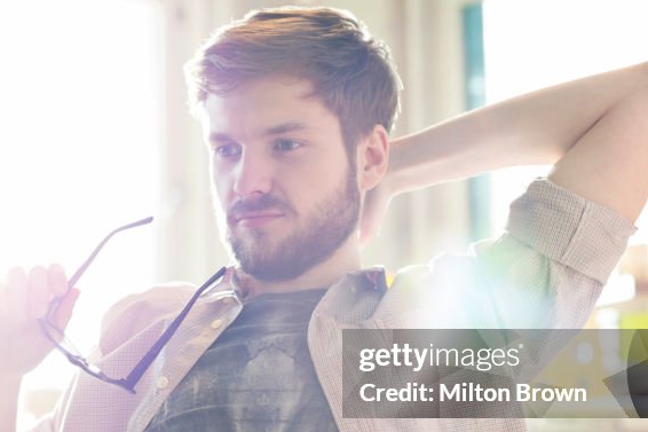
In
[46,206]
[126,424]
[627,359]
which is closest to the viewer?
[126,424]

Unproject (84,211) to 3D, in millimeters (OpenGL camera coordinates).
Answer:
(-956, 19, -4508)

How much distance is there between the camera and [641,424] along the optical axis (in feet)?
13.5

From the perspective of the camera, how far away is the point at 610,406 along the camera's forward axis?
4.10 metres

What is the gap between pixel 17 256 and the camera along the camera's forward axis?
4228mm

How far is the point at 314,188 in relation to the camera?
134cm

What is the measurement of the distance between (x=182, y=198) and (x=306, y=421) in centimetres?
378

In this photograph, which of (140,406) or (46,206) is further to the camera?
(46,206)

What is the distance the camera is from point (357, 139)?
1.40 metres

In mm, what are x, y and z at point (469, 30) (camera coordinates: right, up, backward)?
(594, 759, -4777)

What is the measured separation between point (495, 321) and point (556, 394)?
0.14m

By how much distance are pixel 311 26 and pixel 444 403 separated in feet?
1.57

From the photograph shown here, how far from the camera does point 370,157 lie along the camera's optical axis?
1.43 metres

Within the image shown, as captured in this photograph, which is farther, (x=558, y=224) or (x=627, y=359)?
(x=627, y=359)

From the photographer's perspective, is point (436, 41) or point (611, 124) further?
point (436, 41)

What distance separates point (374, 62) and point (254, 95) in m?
0.17

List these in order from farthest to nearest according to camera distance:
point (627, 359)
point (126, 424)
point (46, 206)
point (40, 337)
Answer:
point (46, 206)
point (627, 359)
point (126, 424)
point (40, 337)

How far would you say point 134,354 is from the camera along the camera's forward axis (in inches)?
50.1

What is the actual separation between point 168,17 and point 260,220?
3740mm

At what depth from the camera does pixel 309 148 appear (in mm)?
1337

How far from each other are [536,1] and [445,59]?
438mm

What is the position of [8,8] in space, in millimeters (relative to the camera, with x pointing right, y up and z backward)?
(-1214, 800, -4347)

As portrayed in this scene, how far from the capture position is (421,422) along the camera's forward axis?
3.65 feet
